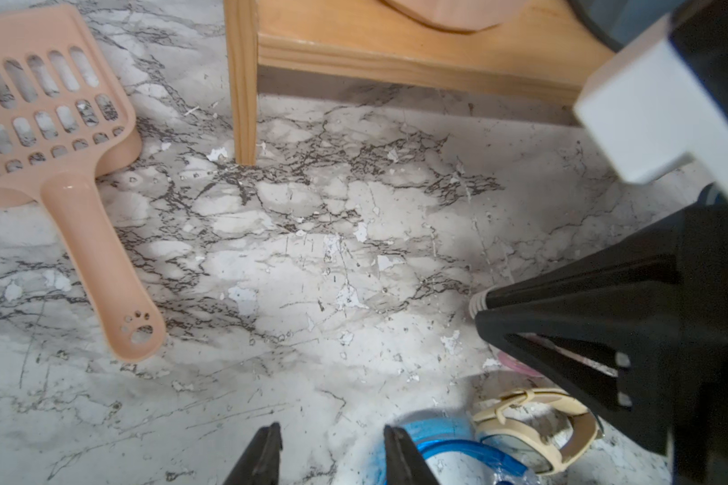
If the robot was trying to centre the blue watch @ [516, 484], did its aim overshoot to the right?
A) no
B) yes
A) no

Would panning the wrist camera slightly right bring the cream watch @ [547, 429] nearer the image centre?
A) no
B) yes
B) yes

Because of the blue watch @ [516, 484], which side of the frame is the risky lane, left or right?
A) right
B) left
A) right

